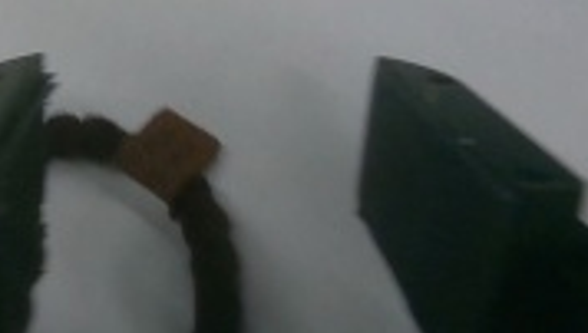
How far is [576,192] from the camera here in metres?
0.075

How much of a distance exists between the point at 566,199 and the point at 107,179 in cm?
8.5

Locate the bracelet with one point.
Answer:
(147, 308)

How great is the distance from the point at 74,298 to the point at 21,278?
1.82 inches

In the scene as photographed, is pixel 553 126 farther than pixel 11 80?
Yes

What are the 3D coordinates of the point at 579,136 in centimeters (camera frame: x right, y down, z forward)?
(5.3, -0.6, 15.2)

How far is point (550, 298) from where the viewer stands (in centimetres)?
7.8

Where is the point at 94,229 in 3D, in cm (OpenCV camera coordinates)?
(-3.7, 1.2, 13.0)

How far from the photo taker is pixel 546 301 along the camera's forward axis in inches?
3.08

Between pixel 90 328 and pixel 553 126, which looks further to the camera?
pixel 553 126

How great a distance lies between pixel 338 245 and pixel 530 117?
47mm

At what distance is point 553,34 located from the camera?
16.1 centimetres

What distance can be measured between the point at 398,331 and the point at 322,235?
2.0 centimetres

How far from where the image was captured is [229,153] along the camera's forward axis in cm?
14.0

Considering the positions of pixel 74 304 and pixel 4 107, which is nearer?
pixel 4 107

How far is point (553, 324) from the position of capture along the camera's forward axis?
3.12 inches

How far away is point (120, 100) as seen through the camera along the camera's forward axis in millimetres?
142

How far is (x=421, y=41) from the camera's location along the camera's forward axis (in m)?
0.156
